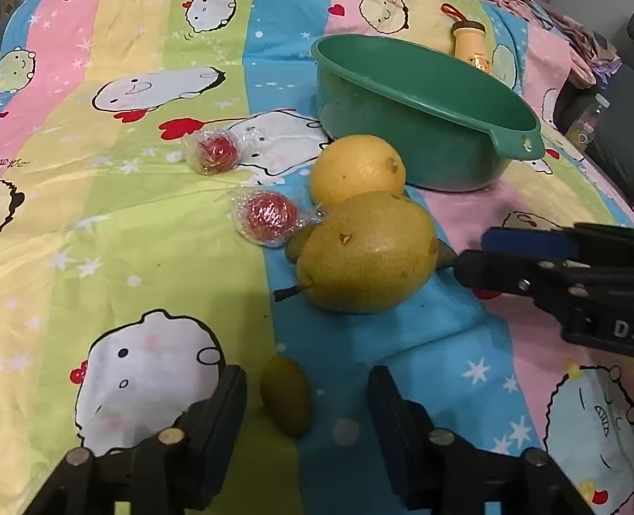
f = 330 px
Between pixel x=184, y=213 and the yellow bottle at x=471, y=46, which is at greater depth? The yellow bottle at x=471, y=46
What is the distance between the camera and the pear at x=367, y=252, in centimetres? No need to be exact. 13 centimetres
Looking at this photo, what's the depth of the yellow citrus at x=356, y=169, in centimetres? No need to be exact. 17 centimetres
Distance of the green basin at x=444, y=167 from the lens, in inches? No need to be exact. 9 inches
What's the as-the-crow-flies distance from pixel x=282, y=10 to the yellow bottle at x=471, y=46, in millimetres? 319 millimetres
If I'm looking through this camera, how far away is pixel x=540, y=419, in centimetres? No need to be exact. 12 centimetres
